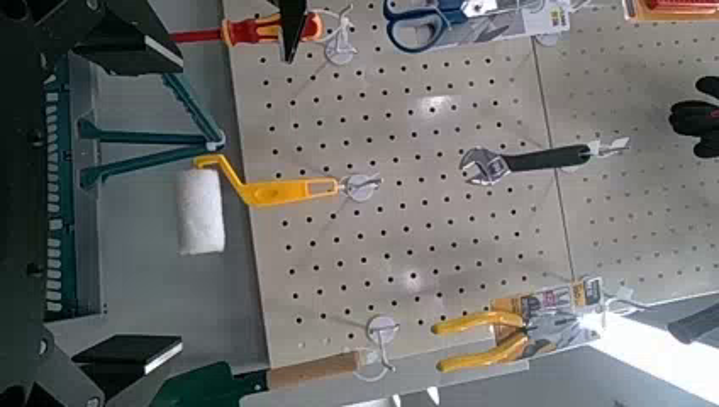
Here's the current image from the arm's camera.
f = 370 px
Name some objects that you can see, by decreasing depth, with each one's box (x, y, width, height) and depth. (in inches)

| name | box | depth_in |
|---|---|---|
| white pegboard | [536, 5, 183, 297] | 19.5 |
| white pegboard hook | [312, 3, 46, 63] | 18.0 |
| white pegboard | [231, 0, 339, 366] | 18.0 |
| white pegboard hook | [339, 173, 44, 29] | 17.6 |
| white pegboard hook | [366, 315, 34, 56] | 17.4 |
| white pegboard hook | [587, 137, 42, 21] | 15.8 |
| yellow pliers | [432, 310, 145, 63] | 14.9 |
| white paint roller | [176, 170, 50, 84] | 13.5 |

